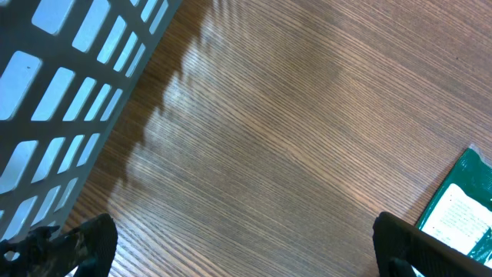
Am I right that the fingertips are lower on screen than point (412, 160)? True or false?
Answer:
True.
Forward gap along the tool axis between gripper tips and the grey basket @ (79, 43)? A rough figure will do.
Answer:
Along the tool axis, the grey basket sits beyond the tool tip by 69 mm.
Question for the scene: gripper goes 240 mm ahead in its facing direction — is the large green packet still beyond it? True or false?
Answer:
false
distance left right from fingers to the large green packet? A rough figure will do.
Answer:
I need to move sideways to line up with the large green packet, and the move is 207 mm right.
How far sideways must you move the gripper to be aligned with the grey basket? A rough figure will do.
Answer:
Measured sideways from the fingers, the position of the grey basket is 88 mm left.
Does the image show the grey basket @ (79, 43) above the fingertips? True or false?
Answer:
True.
